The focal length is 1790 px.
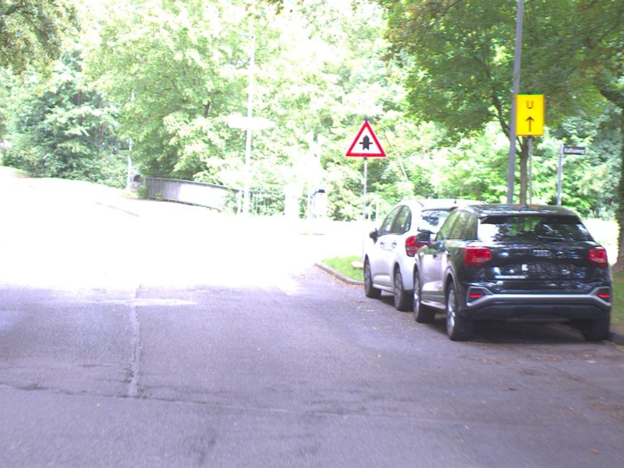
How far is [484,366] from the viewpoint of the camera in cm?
1722

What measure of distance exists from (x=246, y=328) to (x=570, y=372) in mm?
5714

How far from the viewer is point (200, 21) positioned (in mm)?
72046

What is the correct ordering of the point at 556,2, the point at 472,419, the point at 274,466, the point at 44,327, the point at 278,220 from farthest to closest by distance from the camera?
the point at 278,220 > the point at 556,2 > the point at 44,327 > the point at 472,419 > the point at 274,466

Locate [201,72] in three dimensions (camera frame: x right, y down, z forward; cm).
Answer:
(-464, -669, 7502)

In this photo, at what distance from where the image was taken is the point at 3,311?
23.5 meters

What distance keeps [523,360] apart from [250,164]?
54.9 metres

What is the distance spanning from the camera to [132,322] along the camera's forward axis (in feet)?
72.8

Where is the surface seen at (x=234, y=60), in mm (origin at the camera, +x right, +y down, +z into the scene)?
(-3145, -6961, 72599)

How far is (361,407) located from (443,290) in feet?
26.0

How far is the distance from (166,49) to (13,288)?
47962 mm

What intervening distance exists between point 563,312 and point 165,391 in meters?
5.93

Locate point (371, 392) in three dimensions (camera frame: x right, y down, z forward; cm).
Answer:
(49, 130, 1476)

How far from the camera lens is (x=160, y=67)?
74513mm

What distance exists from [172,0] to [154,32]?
1596mm

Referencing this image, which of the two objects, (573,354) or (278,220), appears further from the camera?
(278,220)

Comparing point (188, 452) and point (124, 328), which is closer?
point (188, 452)

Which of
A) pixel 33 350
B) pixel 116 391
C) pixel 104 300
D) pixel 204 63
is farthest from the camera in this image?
pixel 204 63

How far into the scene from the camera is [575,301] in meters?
19.2

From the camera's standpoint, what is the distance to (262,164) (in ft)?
249

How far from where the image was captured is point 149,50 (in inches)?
2934

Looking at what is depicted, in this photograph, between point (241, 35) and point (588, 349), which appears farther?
point (241, 35)

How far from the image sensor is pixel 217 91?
7435 centimetres
